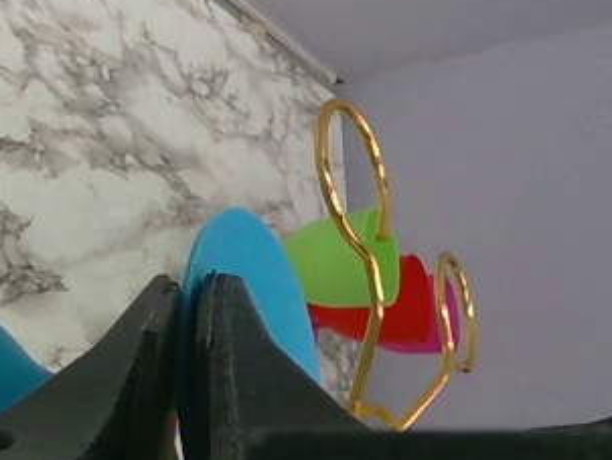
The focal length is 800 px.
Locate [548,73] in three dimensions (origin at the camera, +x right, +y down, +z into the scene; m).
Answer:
(0.309, -0.202, 1.043)

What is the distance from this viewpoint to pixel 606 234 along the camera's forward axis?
3.221 feet

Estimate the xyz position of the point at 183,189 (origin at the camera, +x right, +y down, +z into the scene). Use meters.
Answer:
(-0.112, -0.037, 0.715)

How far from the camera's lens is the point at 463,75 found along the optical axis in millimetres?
1091

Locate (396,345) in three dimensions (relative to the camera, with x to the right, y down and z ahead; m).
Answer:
(0.083, 0.107, 0.760)

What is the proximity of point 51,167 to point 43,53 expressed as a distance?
0.281ft

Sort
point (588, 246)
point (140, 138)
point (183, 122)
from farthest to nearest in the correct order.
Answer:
point (588, 246) → point (183, 122) → point (140, 138)

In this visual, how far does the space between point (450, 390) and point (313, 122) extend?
37.8 cm

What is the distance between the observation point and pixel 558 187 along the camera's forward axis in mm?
1015

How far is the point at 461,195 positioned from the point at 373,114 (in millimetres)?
176

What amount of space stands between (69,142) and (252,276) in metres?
0.443

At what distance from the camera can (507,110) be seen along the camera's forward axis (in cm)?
105.8

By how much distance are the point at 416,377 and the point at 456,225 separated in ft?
0.666

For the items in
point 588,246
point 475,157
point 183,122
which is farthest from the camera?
point 475,157

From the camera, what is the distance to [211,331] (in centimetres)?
11.0

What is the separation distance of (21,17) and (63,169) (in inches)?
4.46

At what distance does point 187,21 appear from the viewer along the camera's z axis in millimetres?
760

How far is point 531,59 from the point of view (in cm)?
105.5

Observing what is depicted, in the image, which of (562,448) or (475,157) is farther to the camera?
(475,157)

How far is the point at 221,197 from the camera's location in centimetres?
77.7

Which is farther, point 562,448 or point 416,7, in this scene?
point 416,7

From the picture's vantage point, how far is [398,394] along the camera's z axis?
3.444ft
